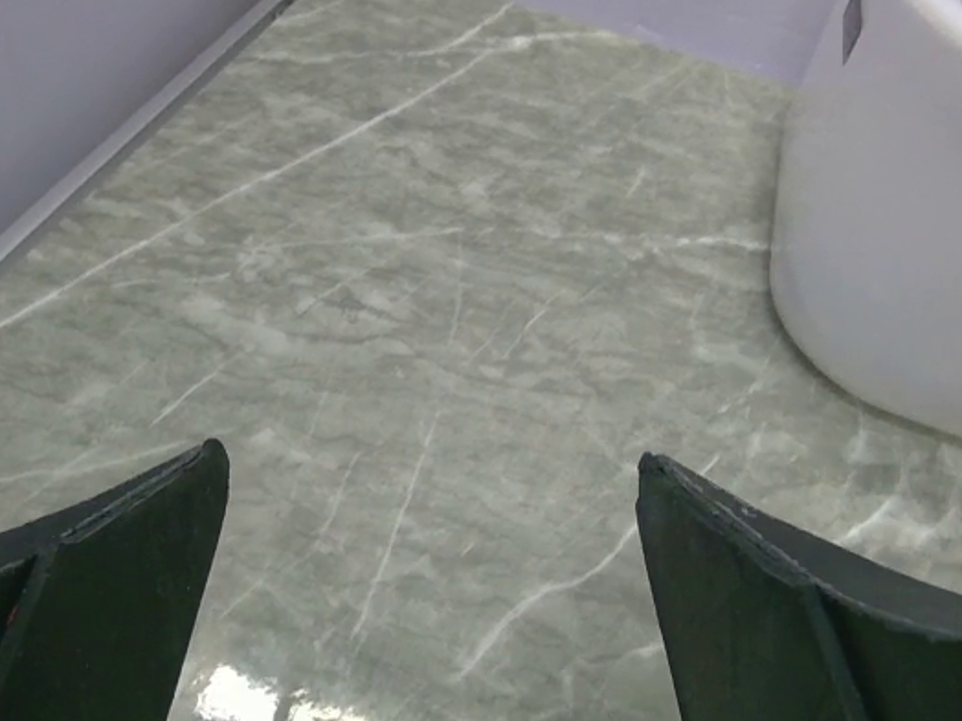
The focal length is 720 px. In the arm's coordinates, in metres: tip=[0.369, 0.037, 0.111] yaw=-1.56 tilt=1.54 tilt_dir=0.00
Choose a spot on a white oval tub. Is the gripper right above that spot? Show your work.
White oval tub: at (911, 211)
Where the gripper would land: (400, 626)
Error right in the picture ≈ 0.151 m
Error up in the picture ≈ 0.107 m
Picture right, in the arm's axes = (cos(yaw), sin(yaw)) = (cos(-1.56), sin(-1.56)) = (0.011, -1.000)
Picture up, in the arm's axes = (-sin(yaw), cos(yaw)) = (1.000, 0.011)
Move = error right · picture right + error up · picture up = 0.151 · (0.011, -1.000) + 0.107 · (1.000, 0.011) = (0.109, -0.150) m
New position = tip + move = (0.369, 0.037) + (0.109, -0.150) = (0.478, -0.113) m
Length of the move = √(0.109² + (-0.150)²) = 0.185 m
Lined up (within 0.02 m)? 0.185 ≥ 0.02, so no
